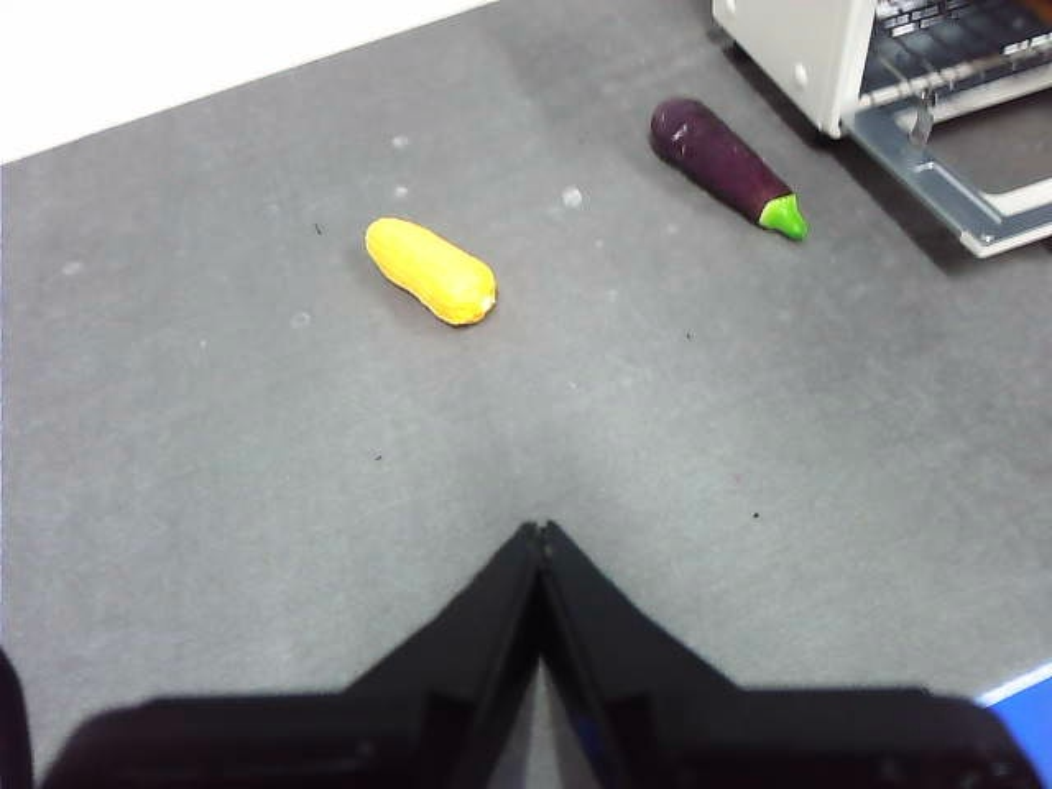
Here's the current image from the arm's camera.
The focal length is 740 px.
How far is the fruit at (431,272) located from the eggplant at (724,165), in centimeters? 23 cm
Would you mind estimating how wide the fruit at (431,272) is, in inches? 2 in
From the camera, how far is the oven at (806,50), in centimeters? 54 cm
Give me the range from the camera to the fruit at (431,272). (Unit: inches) 20 in
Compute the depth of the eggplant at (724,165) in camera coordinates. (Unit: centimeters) 54 cm
